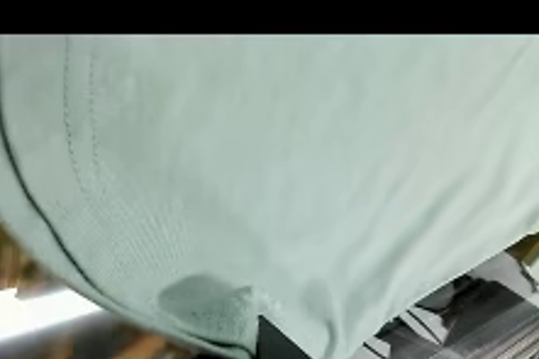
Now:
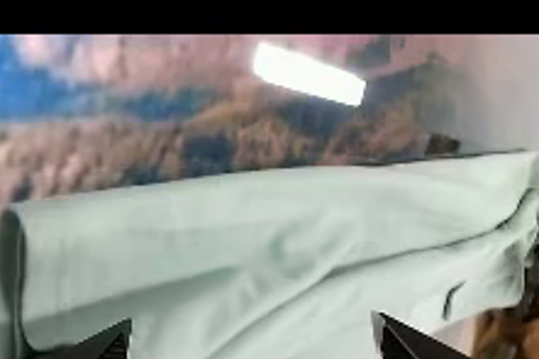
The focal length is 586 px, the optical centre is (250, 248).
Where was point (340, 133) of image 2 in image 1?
out of view
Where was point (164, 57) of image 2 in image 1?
out of view
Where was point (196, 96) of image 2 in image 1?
out of view
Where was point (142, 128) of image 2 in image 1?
out of view
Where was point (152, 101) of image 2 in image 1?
out of view
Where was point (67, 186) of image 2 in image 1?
out of view
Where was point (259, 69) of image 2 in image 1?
out of view
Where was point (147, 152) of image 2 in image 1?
out of view
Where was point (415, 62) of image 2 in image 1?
out of view
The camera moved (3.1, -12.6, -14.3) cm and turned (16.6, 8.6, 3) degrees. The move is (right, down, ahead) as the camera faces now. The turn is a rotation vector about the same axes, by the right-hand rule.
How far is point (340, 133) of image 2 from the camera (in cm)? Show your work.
Same point in image 1: out of view, so can't triangulate
Depth by eye ≈ 41.2 cm
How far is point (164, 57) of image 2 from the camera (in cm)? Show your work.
Same point in image 1: out of view, so can't triangulate
Depth by eye ≈ 28.4 cm
